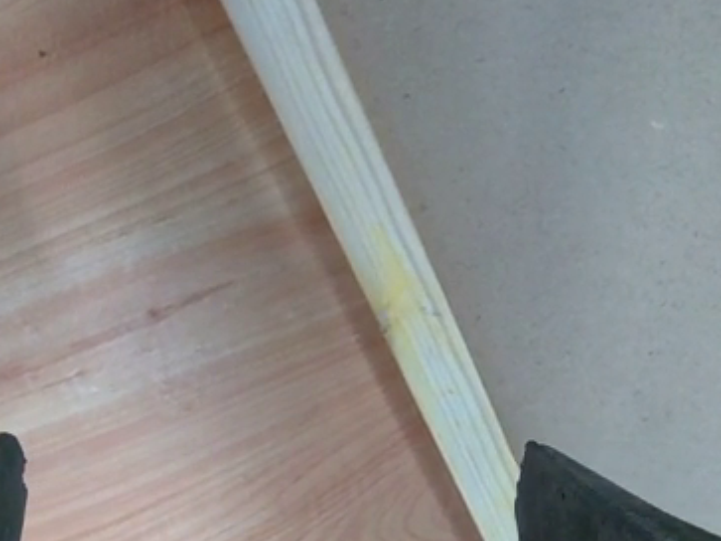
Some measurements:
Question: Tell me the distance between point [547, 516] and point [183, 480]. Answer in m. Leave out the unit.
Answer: 0.106

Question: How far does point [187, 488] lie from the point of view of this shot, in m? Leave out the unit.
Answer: 0.209

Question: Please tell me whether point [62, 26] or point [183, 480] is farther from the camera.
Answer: point [183, 480]

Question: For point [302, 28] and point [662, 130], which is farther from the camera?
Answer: point [662, 130]

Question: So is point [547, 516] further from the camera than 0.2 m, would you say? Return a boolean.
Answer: False

